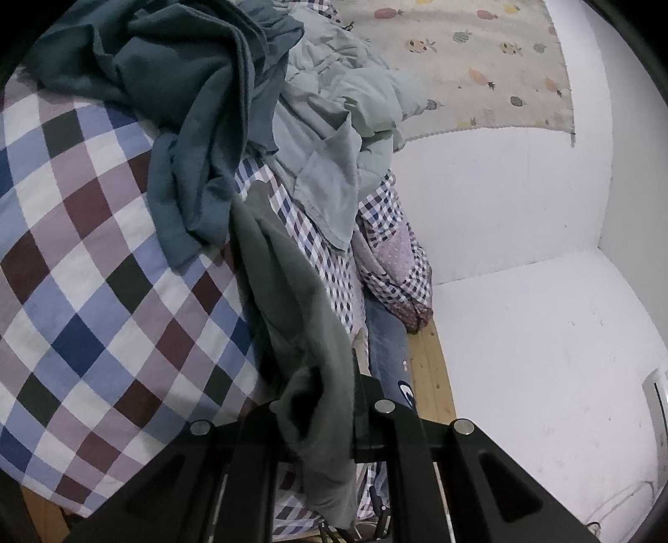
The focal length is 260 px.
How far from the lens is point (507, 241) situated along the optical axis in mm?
1504

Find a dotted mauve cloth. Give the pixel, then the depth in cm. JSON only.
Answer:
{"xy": [397, 259], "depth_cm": 110.6}

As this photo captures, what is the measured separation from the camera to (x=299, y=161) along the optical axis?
1.495 ft

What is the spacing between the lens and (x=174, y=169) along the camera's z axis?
12.6 cm

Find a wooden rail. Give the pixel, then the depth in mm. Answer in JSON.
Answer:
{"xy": [434, 376], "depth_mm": 1237}

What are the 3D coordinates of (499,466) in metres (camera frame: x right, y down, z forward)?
(0.047, 0.050, 0.046)

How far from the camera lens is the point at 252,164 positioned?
308mm

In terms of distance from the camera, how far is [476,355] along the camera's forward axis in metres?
1.27

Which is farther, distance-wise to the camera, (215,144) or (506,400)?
(506,400)

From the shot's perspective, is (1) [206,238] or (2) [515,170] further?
(2) [515,170]

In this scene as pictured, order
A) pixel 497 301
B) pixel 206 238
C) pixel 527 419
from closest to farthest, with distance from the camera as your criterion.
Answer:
pixel 206 238 < pixel 527 419 < pixel 497 301

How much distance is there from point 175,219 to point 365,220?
0.85m

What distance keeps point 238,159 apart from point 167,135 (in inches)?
2.43

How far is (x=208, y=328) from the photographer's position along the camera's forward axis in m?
0.17

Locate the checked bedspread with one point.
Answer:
[84,251]

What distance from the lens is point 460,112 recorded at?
101.0 cm

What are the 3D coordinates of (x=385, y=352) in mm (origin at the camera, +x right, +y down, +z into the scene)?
(253, 291, 1114)

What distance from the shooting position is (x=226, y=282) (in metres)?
0.19

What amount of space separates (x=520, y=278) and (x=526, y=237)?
320 millimetres

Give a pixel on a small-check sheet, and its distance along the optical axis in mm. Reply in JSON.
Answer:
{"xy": [326, 259], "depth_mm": 596}

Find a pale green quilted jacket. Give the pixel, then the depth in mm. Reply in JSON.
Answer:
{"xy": [347, 105], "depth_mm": 458}

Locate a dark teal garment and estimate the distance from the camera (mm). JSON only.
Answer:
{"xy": [188, 105], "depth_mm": 110}

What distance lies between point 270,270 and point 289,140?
14.45 inches
